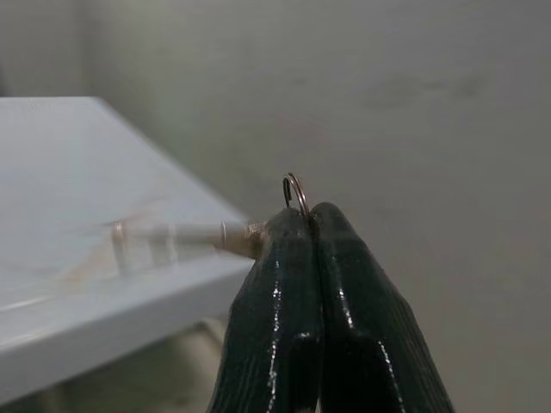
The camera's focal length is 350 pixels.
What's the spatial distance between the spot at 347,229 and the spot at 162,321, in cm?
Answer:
20.9 centimetres
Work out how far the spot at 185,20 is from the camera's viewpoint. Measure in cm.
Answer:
86.6 centimetres
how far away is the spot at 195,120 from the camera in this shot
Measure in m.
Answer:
0.906 metres
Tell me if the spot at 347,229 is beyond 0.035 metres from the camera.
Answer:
Yes
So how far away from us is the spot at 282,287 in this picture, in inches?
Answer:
2.5 inches
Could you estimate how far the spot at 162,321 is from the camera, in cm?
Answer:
25.0 centimetres
